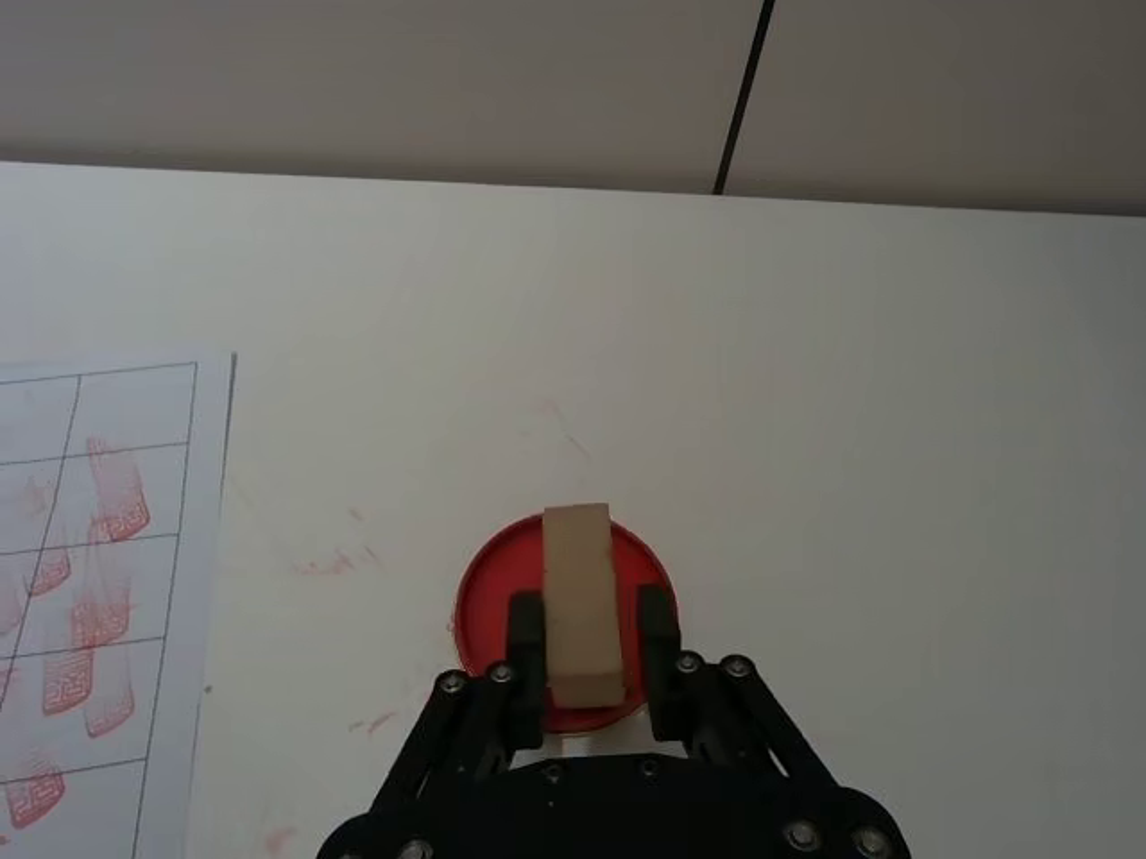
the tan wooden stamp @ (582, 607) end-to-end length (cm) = 5.0
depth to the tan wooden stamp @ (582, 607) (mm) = 172
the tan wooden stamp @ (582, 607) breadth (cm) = 1.8
